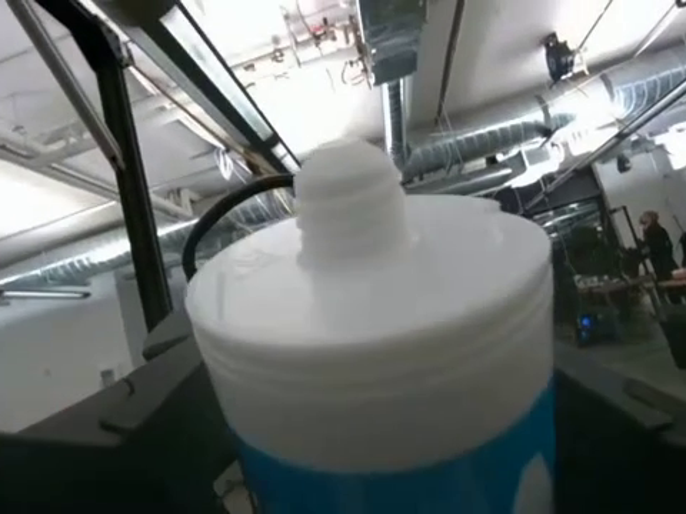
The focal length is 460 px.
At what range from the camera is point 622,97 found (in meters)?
4.47

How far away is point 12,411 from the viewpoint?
15.221ft

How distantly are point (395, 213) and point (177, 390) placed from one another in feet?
0.14

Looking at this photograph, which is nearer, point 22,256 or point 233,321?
point 233,321

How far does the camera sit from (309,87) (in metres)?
3.30

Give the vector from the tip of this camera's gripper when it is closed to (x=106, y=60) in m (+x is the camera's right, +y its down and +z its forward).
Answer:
(-0.381, -0.331, 0.604)

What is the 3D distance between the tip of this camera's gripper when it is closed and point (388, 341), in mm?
52

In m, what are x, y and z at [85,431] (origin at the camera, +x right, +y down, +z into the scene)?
(-0.032, 0.022, 0.056)

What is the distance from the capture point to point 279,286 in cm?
7.1

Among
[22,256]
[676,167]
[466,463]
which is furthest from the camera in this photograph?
[676,167]

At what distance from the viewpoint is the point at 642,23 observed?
151.79 inches

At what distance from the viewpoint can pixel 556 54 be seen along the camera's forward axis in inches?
151.70

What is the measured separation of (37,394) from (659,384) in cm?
607.9

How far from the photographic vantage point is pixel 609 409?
0.223 feet

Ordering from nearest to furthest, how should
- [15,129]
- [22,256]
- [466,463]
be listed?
1. [466,463]
2. [15,129]
3. [22,256]

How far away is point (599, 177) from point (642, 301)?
1411 mm

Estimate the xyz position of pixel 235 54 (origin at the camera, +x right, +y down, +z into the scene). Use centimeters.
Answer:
(-66.0, -123.2, 278.5)

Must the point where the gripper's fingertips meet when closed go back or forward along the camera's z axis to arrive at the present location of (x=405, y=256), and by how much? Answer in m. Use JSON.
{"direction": "back", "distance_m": 0.038}

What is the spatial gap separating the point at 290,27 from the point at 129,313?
152.44 inches

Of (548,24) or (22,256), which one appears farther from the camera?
(22,256)

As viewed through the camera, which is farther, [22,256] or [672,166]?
[672,166]

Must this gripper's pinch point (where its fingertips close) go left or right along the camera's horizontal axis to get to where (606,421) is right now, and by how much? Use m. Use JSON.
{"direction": "right", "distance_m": 0.033}

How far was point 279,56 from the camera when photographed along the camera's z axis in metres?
2.89

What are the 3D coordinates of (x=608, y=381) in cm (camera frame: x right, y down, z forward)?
(4.2, 2.0, 7.4)

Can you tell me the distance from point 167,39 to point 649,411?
1.71 metres

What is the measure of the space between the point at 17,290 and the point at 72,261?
61.8cm

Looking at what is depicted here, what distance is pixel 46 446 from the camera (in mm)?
41
